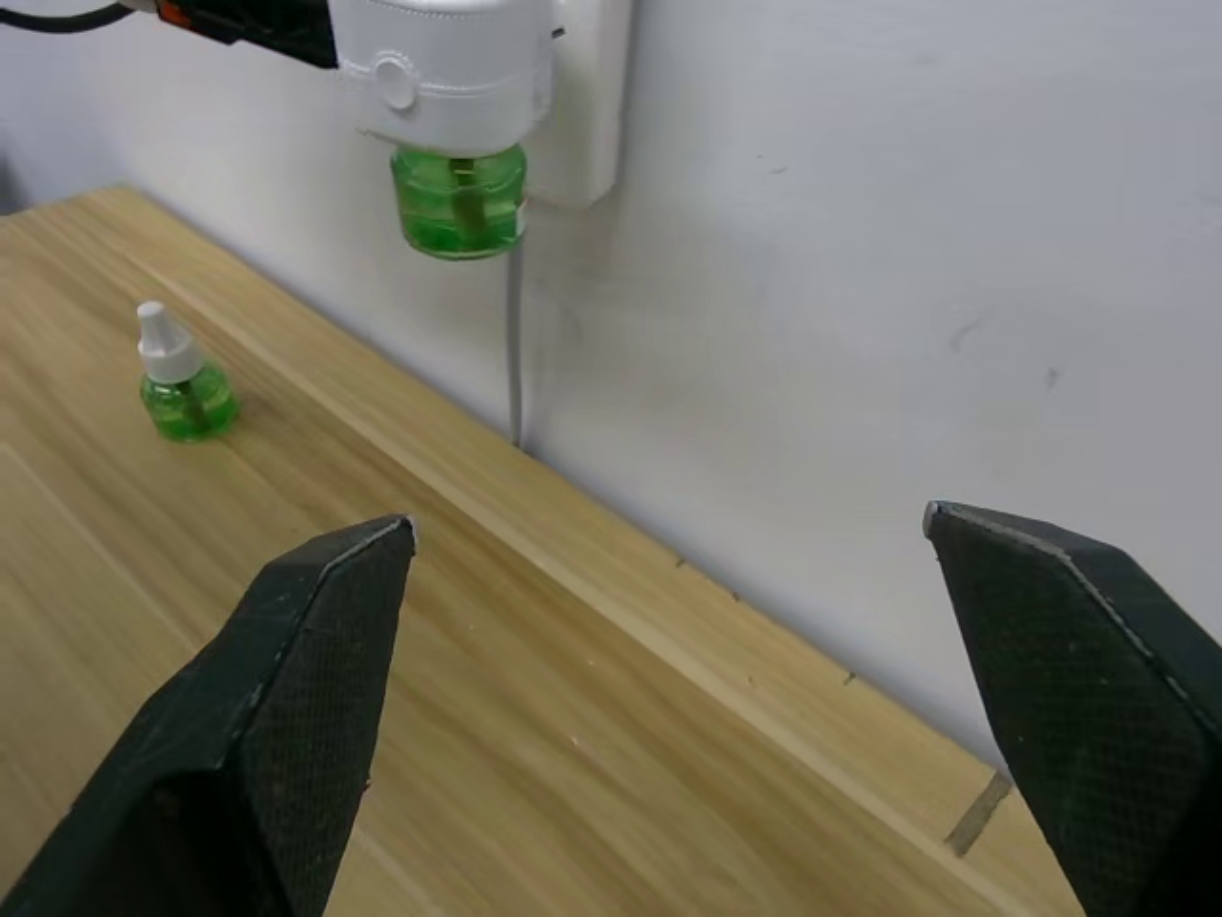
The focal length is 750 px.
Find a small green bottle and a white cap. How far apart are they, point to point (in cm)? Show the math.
Small green bottle: at (188, 400), depth ≈ 42.3 cm
White cap: at (172, 354), depth ≈ 41.4 cm
Gap across the image ≈ 2.5 cm
Depth gap = 42.3 − 41.4 = 0.9 cm
Straight-line distance = √(gap across the image² + depth gap²) = √(2.5² + 0.9²) = 2.7 cm
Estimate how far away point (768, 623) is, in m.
0.37
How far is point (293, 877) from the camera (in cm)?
6.4
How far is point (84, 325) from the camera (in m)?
0.50
